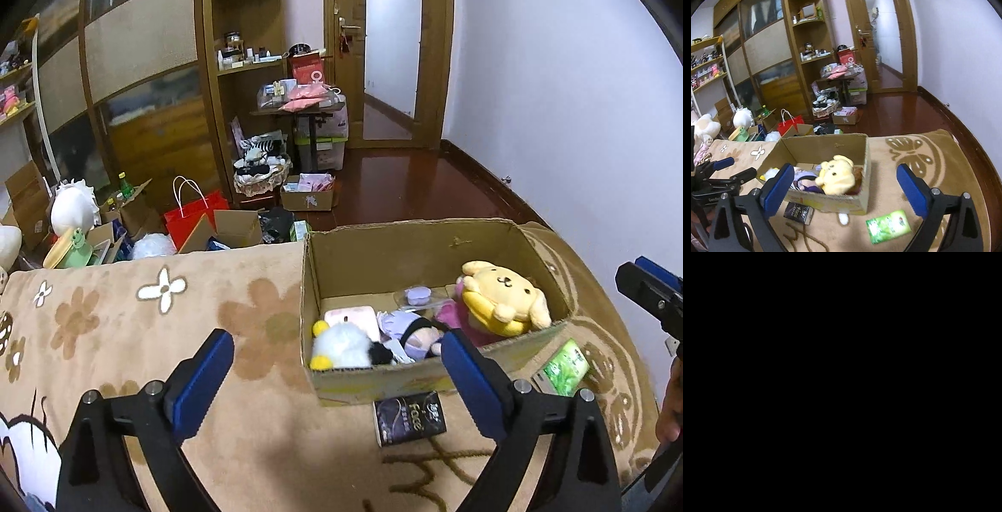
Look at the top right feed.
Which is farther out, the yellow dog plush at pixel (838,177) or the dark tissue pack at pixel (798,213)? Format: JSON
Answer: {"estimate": "dark tissue pack"}
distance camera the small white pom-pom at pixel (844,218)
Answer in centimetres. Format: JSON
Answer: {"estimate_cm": 22.3}
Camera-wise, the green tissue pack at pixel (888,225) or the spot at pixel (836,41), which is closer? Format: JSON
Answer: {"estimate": "green tissue pack at pixel (888,225)"}
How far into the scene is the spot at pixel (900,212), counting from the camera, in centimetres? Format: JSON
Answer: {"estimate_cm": 18.4}
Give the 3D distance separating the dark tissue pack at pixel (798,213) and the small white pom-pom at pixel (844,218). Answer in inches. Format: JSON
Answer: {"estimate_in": 4.1}
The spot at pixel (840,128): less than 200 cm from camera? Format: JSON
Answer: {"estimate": true}
